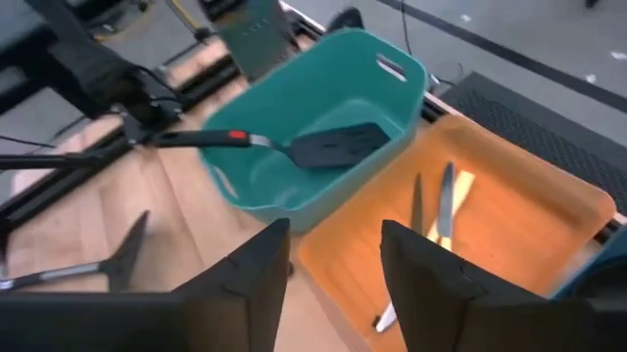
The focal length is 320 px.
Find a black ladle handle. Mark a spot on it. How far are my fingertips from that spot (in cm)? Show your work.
Where the fingertips would meet: at (341, 232), depth ≈ 10.9 cm
Black ladle handle: at (218, 137), depth ≈ 40.5 cm
Ahead = object depth − fingertip depth = 40.5 − 10.9 = 29.6 cm
Right of the fingertips ≈ -12.8 cm
Down from the fingertips ≈ -7.1 cm
Total distance = √(ahead² + right² + down²) = √(29.6² + (-12.8)² + (-7.1)²) = 33.0 cm
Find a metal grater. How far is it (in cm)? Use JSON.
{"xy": [251, 24], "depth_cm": 49.6}
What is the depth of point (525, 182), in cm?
35.7
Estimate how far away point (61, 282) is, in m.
0.52
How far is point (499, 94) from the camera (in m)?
0.66
